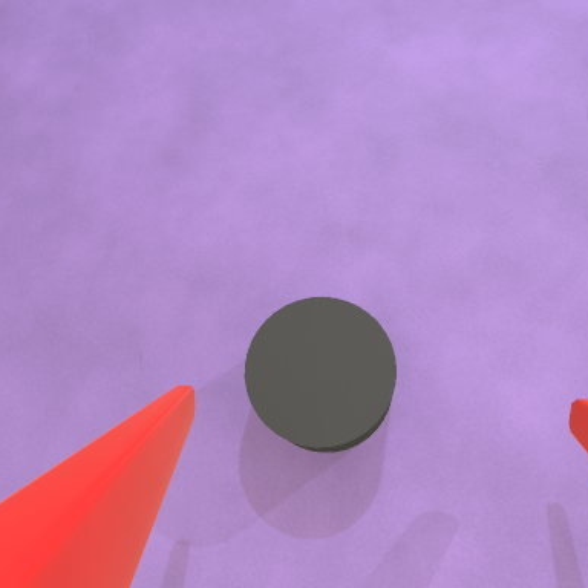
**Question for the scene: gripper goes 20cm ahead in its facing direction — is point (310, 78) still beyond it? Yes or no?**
No.

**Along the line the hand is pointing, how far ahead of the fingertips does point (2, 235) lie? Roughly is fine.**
8cm.

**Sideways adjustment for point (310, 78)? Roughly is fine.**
Left by 2cm.

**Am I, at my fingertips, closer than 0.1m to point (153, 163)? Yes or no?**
No.

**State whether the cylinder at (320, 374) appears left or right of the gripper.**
Left.

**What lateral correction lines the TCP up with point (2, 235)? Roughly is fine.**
Left by 15cm.

